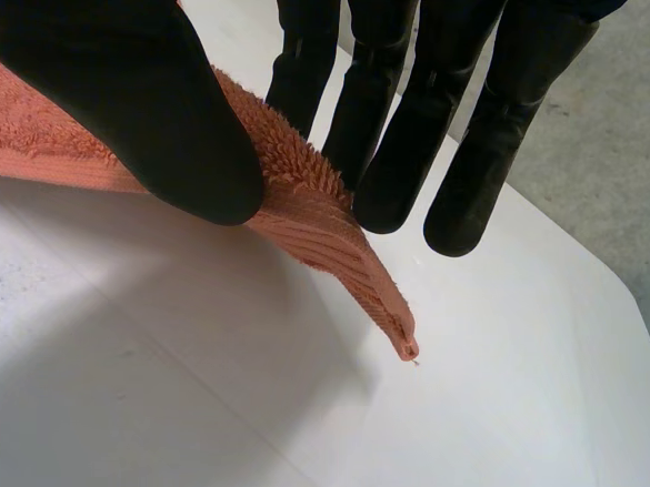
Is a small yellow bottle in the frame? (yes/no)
no
